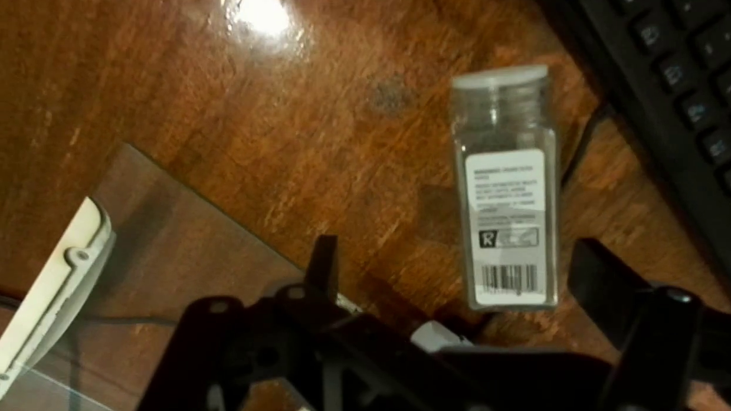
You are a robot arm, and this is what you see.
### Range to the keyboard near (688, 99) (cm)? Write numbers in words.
eighteen centimetres

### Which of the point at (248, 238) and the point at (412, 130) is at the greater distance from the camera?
the point at (248, 238)

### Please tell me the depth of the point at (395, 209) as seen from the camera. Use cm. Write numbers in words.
twenty-four centimetres

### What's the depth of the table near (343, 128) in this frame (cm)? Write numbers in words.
twenty-two centimetres

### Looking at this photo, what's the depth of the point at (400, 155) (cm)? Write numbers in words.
twenty-three centimetres

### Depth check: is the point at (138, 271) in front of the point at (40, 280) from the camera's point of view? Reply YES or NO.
NO

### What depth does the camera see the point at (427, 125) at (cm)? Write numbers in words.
twenty-two centimetres

